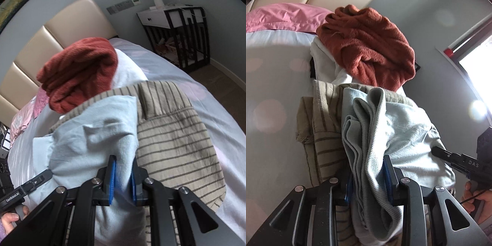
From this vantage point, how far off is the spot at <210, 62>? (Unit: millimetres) ~720 mm
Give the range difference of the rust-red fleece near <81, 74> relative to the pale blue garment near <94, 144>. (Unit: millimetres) ~98 mm
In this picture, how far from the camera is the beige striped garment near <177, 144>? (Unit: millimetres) ~133 mm
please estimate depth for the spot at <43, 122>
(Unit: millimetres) ~536 mm
